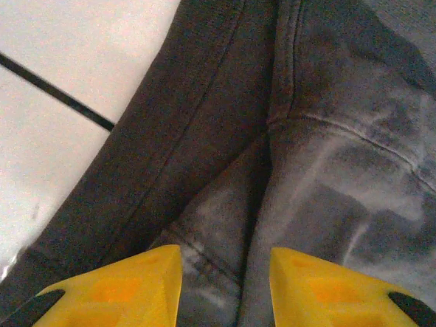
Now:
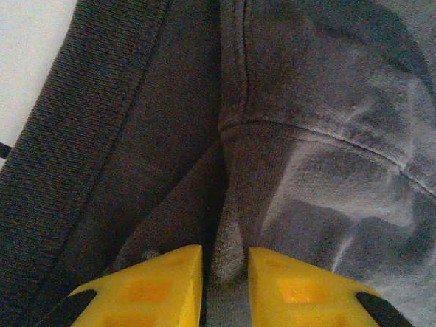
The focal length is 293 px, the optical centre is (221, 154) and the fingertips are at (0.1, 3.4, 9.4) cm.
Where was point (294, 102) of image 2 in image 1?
[329, 104]
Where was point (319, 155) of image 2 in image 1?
[346, 148]
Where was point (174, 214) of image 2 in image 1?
[226, 185]
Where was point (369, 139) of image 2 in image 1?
[387, 139]
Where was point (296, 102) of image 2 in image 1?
[331, 104]
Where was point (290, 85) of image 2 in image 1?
[327, 91]
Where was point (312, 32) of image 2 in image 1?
[346, 53]
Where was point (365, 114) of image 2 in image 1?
[384, 119]
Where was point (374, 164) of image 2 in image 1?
[389, 160]
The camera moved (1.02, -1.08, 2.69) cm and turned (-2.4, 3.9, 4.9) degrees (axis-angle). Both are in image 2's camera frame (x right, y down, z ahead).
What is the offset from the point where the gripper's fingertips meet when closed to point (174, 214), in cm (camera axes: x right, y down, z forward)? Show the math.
Same point in image 1: (226, 185)
Lens distortion: small
Corrected for the turn = (226, 185) rotated by (2.4, -3.9, -4.9) degrees = (208, 173)
Shift in y = 173 − 214 = -41 px
Pixels from centre = 173 − 154 = 19 px
Depth = (focal length × move down − pixels from centre × move ahead) ÷ shift = (293 × (-1.08) − 19 × 2.69) ÷ (-41) = (-316.44 − 51.11) ÷ (-41) = -367.55 ÷ (-41) = 9.0 cm
Right of the camera = (x − centre x) × depth ÷ focal length = (174 − 221) × 9.0 ÷ 293 = -1.4 cm
Down from the camera = (y − centre y) × depth ÷ focal length = (214 − 154) × 9.0 ÷ 293 = 1.8 cm
Offset = (right, down, depth) − fingertips = (-1.4, 1.8, 9.0) − (0.1, 3.4, 9.4) = (-1.5, -1.6, -0.4) cm
Is that point where the fingertips would close? maybe
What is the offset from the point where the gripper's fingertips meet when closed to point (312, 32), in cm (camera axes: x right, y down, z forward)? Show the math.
Same point in image 1: (346, 53)
Lens distortion: small
Corrected for the turn = (346, 53) rotated by (2.4, -3.9, -4.9) degrees = (315, 32)
Shift in x = 315 − 312 = 3 px, too small to triangulate
Depth ≈ 9.8 cm
Right of the camera = (x − centre x) × depth ÷ focal length = (312 − 221) × 9.8 ÷ 293 = 3.0 cm
Down from the camera = (y − centre y) × depth ÷ focal length = (32 − 154) × 9.8 ÷ 293 = -4.1 cm
Offset = (right, down, depth) − fingertips = (3.0, -4.1, 9.8) − (0.1, 3.4, 9.4) = (2.9, -7.5, 0.4) cm
Is that point where the fingertips would close? no
